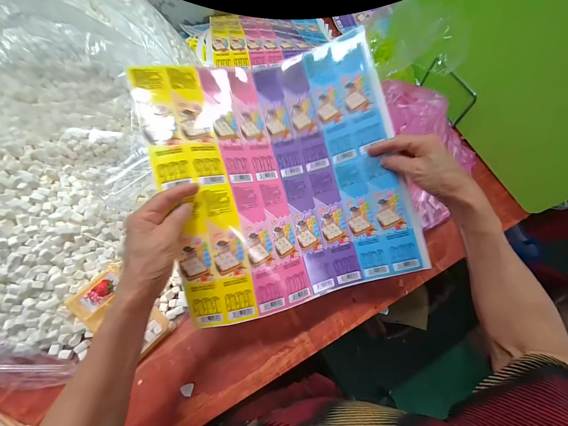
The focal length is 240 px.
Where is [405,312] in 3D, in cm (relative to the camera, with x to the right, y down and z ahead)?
(40.2, 32.9, 79.7)

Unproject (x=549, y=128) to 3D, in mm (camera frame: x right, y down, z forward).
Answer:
(571, -182, 521)

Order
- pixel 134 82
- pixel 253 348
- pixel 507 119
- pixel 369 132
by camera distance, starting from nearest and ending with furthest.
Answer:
pixel 134 82 → pixel 369 132 → pixel 253 348 → pixel 507 119

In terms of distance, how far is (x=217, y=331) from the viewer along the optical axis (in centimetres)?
38.4

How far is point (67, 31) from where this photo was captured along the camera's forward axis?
35.0cm

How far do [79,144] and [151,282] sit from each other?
0.37 m

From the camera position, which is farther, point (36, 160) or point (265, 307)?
point (36, 160)

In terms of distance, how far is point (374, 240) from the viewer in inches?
13.69

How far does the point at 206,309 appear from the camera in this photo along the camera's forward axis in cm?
30.2

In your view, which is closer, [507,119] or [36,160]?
[36,160]

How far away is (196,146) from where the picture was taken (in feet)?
0.97

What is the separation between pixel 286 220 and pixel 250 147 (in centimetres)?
11.5

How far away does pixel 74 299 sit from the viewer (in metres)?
0.36

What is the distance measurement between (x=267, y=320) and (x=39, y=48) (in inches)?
23.16

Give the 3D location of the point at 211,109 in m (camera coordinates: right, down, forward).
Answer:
(-0.097, -0.138, 0.323)

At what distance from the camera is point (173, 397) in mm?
349

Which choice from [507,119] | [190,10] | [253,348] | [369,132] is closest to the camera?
[369,132]

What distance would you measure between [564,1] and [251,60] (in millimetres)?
619

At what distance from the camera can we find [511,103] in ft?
1.91

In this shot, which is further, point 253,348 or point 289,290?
point 253,348

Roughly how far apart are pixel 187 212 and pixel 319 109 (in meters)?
0.24

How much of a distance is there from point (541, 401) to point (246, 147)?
0.39 metres

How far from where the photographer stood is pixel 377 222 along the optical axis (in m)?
0.34
